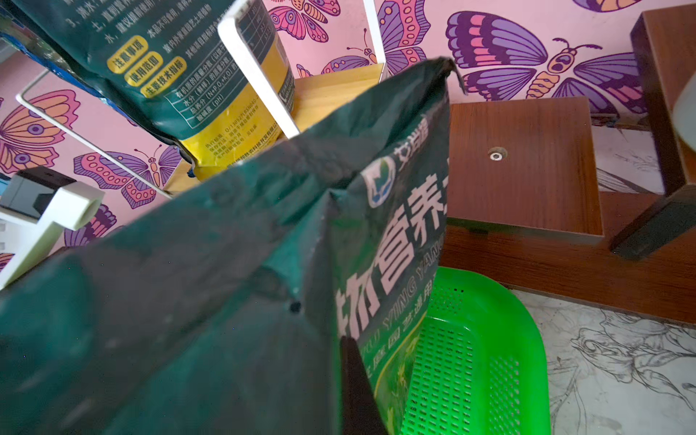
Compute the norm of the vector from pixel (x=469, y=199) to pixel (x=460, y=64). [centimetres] 36
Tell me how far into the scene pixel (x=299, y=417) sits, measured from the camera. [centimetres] 7
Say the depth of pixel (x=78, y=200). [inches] 8
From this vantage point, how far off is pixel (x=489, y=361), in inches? 11
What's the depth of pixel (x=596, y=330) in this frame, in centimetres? 29
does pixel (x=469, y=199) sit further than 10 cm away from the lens yep
